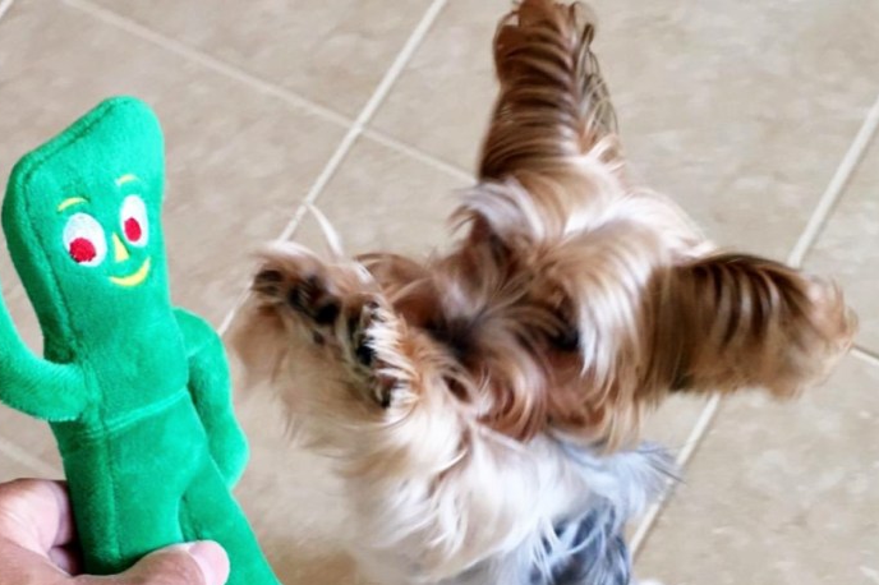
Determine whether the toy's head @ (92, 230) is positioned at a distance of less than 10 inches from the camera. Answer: no
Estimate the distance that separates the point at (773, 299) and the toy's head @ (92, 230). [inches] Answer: 8.3
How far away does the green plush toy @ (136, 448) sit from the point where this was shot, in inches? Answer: 22.4
